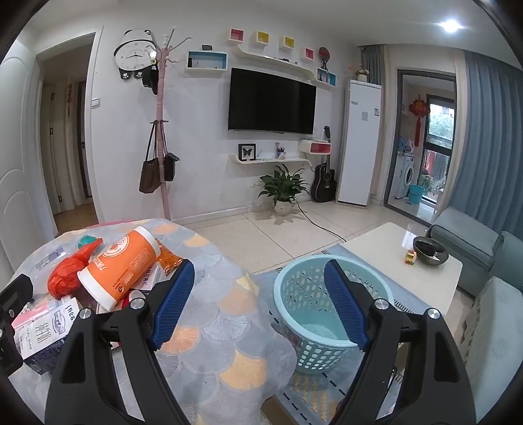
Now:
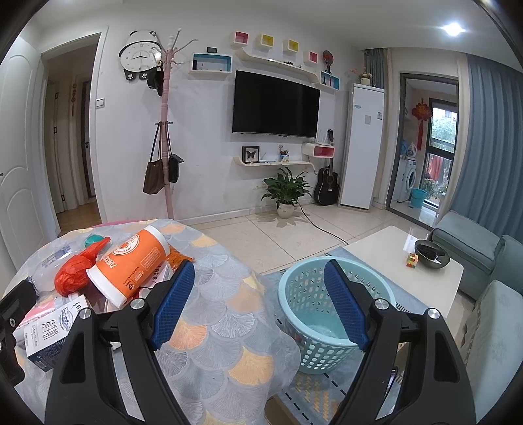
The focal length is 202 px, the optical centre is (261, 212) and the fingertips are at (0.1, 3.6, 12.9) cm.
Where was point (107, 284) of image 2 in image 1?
[96, 287]
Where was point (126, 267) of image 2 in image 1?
[116, 269]
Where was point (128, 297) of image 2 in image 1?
[119, 299]
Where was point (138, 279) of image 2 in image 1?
[127, 281]
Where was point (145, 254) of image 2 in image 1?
[135, 256]
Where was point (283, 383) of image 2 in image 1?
[279, 386]
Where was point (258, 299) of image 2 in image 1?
[251, 301]
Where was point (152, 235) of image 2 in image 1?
[142, 236]
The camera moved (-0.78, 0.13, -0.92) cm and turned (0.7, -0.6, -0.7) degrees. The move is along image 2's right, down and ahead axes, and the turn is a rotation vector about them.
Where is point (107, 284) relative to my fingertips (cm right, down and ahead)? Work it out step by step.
In image 1: (96, 287)
Lens distortion: too large to triangulate
Estimated depth ≈ 16.1 cm
Right of the camera ≈ -16.8 cm
Down from the camera ≈ 7.9 cm
From the fingertips = (right, down, depth) - fingertips = (-16.8, 7.9, 16.1) - (0.1, 3.6, 12.9) = (-16.9, 4.3, 3.2) cm
Between the fingers? no
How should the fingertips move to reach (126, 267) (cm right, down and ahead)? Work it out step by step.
In image 1: (116, 269)
Lens distortion: too large to triangulate
Estimated depth ≈ 18.4 cm
Right of the camera ≈ -15.2 cm
Down from the camera ≈ 6.2 cm
From the fingertips = (right, down, depth) - fingertips = (-15.2, 6.2, 18.4) - (0.1, 3.6, 12.9) = (-15.3, 2.6, 5.5) cm
Between the fingers? no
